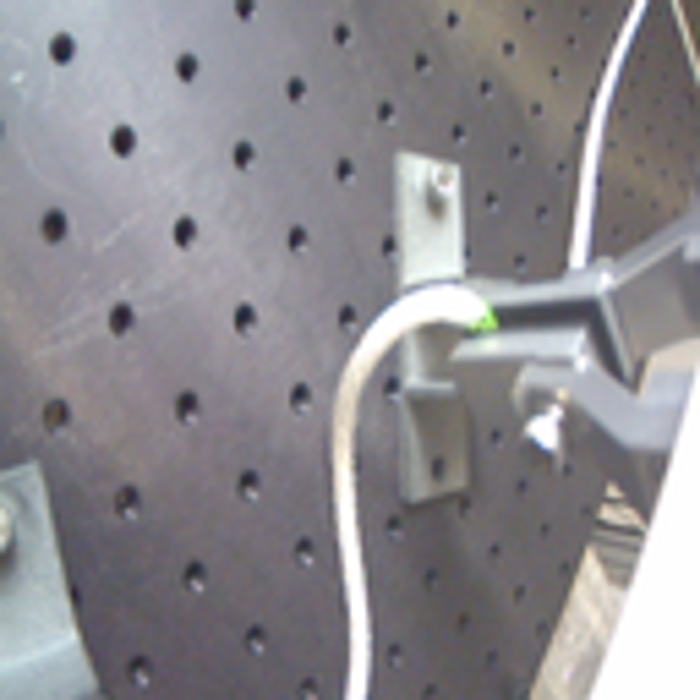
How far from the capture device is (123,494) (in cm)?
14.2

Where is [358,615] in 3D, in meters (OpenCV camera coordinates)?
(0.001, 0.062, 0.174)

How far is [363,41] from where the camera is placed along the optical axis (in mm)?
181

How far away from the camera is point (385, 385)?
19.4cm

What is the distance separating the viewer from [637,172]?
298 millimetres

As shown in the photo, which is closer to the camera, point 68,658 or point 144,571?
point 68,658

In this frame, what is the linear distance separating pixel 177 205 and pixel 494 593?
0.162 metres

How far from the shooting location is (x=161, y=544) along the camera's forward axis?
141 millimetres

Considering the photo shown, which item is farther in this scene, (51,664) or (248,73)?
(248,73)

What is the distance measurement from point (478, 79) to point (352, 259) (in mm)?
86

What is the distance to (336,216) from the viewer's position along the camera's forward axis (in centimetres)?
17.4

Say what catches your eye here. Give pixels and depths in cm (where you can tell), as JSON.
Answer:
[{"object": "fixture", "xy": [423, 232], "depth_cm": 19.2}, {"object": "cable", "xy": [347, 440]}]

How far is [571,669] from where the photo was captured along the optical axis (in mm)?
495

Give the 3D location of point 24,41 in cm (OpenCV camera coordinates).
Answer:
(-8.1, -5.8, 11.8)

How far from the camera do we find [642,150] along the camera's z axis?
304mm

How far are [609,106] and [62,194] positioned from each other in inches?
10.60

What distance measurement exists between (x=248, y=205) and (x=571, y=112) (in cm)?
17.6

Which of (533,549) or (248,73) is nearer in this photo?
(248,73)
